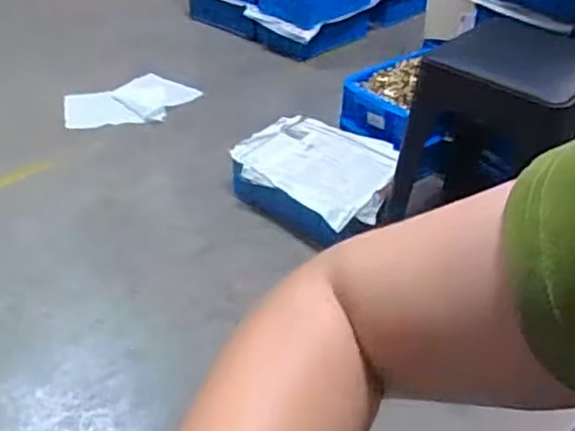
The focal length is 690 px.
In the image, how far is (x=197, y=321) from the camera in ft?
4.465

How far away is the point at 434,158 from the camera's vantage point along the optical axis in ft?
5.600

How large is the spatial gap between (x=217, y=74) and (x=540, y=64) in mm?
1135

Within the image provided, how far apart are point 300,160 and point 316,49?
792 mm

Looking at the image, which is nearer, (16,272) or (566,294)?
(566,294)

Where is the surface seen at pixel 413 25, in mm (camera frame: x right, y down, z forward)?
(431, -648, 2384)

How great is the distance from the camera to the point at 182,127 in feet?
6.387

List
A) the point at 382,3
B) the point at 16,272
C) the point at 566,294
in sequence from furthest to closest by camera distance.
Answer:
1. the point at 382,3
2. the point at 16,272
3. the point at 566,294

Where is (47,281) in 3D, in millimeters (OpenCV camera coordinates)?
(-500, 137, 1435)

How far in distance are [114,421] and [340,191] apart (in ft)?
2.212

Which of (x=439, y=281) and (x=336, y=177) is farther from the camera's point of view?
(x=336, y=177)

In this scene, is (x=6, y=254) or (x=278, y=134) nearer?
(x=6, y=254)

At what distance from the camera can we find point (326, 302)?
0.301 meters

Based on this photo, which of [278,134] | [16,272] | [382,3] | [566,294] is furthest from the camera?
[382,3]

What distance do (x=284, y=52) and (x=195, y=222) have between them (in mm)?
956

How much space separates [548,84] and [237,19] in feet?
4.540

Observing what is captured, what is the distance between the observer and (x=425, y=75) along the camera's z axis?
1.186 metres

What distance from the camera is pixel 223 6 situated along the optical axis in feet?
7.681

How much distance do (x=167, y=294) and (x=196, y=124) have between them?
0.704 meters

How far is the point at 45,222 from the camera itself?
158.6 centimetres

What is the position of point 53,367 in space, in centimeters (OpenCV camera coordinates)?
(-42.6, 27.6, 125.3)

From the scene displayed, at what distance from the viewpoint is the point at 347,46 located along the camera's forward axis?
7.692 ft

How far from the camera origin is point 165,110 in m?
1.964
